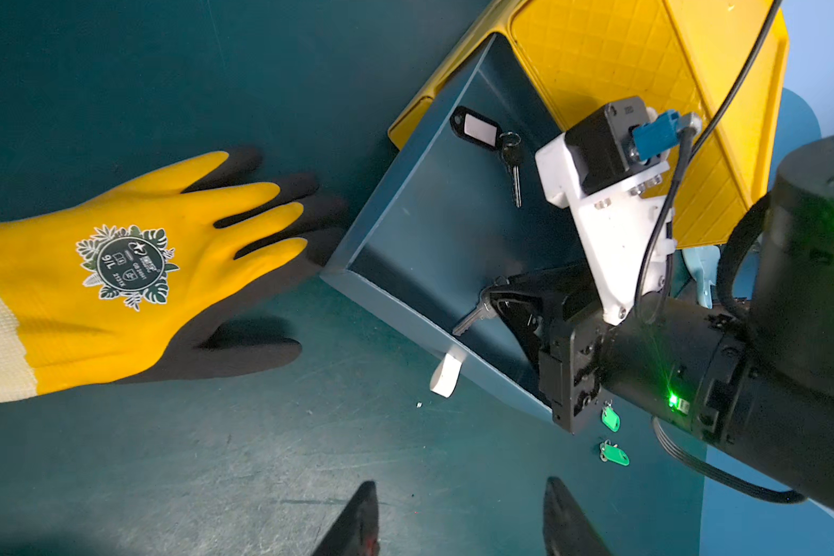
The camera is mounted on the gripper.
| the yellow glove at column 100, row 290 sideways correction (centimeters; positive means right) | -18.3 |
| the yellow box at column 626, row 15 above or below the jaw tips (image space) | above |
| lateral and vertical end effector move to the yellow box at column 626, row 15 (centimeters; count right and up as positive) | 7.7, 11.4 |
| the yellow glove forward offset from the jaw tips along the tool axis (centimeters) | 9.6 |
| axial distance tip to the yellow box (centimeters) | 13.7 |
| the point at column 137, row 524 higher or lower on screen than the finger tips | lower |
